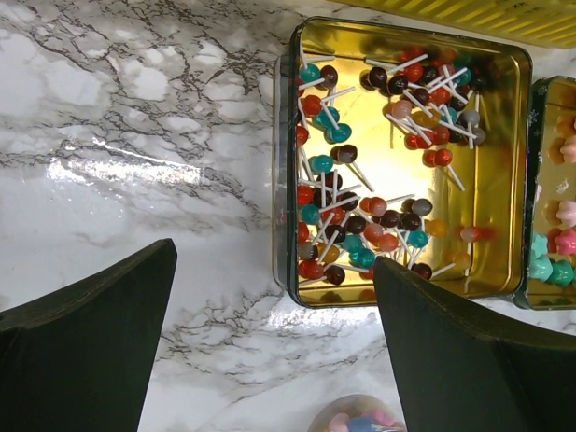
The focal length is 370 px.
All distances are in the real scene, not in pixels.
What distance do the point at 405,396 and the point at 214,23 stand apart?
0.803 feet

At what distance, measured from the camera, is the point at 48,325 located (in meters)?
0.07

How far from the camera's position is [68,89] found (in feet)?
0.74

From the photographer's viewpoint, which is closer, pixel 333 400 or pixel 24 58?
pixel 24 58

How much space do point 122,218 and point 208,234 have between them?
0.06 m

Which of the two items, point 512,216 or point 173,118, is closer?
point 173,118

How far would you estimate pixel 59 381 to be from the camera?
0.249ft

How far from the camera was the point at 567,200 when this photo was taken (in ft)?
1.08

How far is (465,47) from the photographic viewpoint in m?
0.25

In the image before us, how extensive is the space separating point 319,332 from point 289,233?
0.10 meters

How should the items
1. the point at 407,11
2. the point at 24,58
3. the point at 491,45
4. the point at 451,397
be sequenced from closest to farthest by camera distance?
the point at 451,397, the point at 24,58, the point at 491,45, the point at 407,11

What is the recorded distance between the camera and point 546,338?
6.7cm

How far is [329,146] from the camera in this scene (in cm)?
26.7

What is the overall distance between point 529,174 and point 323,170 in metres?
0.15

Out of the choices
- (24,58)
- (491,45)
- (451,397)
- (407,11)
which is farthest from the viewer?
(407,11)

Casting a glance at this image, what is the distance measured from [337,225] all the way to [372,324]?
8.9cm

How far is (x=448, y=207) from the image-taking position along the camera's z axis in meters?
0.29

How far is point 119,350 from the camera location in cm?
10.3

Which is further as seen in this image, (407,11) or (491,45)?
(407,11)

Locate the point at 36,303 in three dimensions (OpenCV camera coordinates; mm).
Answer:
(-66, 23, 94)

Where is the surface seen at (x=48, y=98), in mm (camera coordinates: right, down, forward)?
(-147, -72, 222)

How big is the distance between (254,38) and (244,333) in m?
0.21

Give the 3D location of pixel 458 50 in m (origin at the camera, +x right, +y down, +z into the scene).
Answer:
(0.120, -0.116, 0.256)
